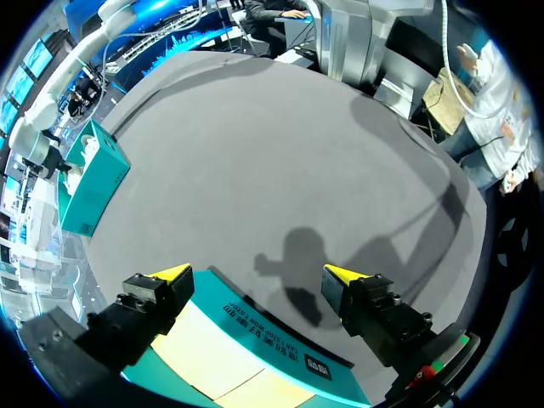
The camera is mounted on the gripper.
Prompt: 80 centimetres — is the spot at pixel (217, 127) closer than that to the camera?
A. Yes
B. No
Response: A

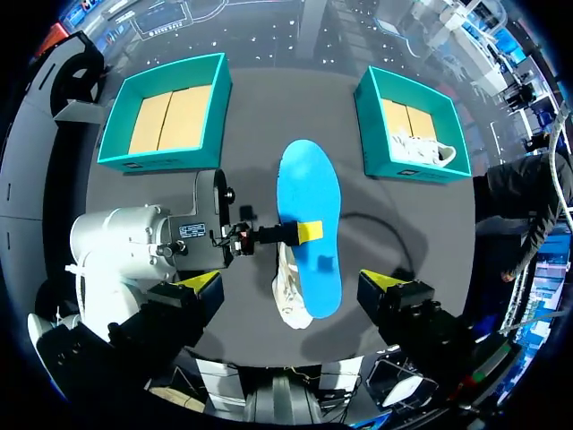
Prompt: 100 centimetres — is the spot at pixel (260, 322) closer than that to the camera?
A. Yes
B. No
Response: A

